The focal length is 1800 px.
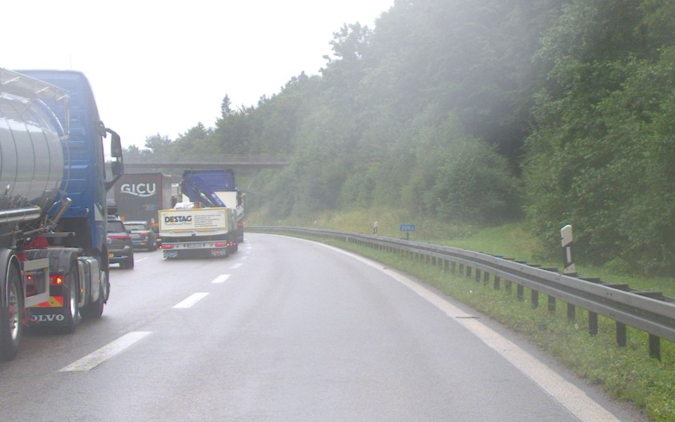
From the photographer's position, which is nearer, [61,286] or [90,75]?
[61,286]

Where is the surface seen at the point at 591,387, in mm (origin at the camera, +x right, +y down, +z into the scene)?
(2214, 1525, 15629)

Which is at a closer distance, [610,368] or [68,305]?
[610,368]

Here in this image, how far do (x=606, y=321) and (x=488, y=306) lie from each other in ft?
26.2

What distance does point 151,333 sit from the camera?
73.8ft

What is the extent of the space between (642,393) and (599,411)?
0.53 metres

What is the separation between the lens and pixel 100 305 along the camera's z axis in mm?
22708

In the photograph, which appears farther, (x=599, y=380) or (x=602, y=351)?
(x=602, y=351)

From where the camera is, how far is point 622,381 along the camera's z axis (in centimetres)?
1508

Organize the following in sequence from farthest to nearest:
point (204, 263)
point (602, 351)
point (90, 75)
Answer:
1. point (204, 263)
2. point (90, 75)
3. point (602, 351)

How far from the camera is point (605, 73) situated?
166ft

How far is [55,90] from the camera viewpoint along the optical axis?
73.0 ft

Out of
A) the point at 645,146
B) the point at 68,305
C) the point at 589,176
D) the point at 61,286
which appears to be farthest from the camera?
the point at 589,176

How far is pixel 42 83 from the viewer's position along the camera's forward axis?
21537mm

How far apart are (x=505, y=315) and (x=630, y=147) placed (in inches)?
817

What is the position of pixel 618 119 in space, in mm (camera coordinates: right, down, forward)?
(7353, -2388, 47151)

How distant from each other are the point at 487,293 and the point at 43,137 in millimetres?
12057

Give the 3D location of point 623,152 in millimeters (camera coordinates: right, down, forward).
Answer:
(7555, -1529, 47487)

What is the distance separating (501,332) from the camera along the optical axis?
22.5m

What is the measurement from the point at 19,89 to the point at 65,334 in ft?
10.3

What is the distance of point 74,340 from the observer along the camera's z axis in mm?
22644

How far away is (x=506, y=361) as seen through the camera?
17957 mm

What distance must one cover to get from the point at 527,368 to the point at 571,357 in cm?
110
